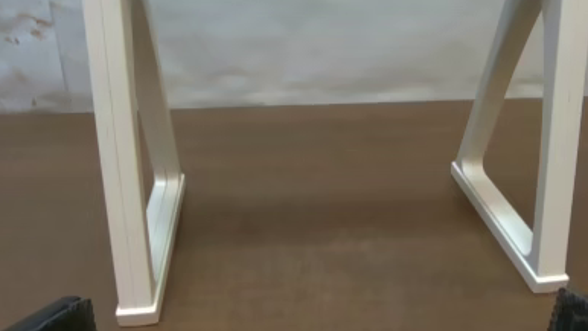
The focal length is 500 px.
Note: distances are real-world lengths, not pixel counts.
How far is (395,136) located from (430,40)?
14.8 cm

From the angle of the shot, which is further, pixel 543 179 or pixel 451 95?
pixel 451 95

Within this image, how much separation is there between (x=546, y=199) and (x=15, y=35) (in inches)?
22.45

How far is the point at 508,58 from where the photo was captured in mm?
376

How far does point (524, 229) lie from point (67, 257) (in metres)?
0.357

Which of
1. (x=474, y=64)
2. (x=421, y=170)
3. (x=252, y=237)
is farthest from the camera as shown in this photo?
(x=474, y=64)

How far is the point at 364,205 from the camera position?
448 mm

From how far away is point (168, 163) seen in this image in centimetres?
44.6

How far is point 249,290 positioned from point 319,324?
0.058 meters

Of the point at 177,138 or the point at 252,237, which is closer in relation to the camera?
the point at 252,237

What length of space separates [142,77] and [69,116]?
0.906 ft

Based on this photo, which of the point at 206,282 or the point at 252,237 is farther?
the point at 252,237

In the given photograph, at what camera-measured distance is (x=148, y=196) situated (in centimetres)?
46.2

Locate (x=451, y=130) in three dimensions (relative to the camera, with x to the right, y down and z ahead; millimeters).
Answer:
(185, -41, 573)

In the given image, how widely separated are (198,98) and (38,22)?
0.193 meters

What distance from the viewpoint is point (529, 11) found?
0.335m

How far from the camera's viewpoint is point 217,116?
61.1cm

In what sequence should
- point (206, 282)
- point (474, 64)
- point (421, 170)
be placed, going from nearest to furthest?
point (206, 282), point (421, 170), point (474, 64)

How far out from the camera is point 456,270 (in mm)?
371

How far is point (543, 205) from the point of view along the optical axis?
1.076ft

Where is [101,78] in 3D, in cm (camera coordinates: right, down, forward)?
(-11.0, -5.0, 29.1)

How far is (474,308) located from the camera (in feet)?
1.107

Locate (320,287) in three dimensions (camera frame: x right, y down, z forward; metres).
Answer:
(0.020, 0.087, 0.360)
